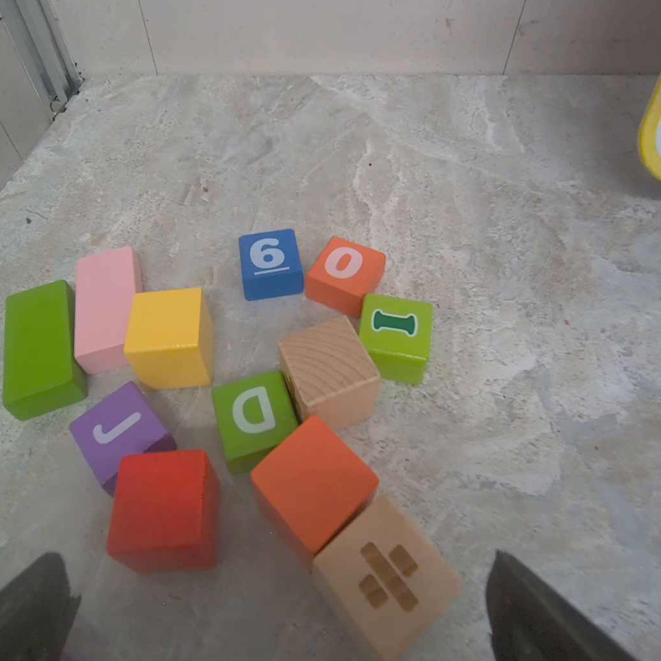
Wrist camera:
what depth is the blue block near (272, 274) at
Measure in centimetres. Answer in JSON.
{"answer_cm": 20.5}
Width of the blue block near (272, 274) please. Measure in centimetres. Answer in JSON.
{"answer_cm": 2.9}
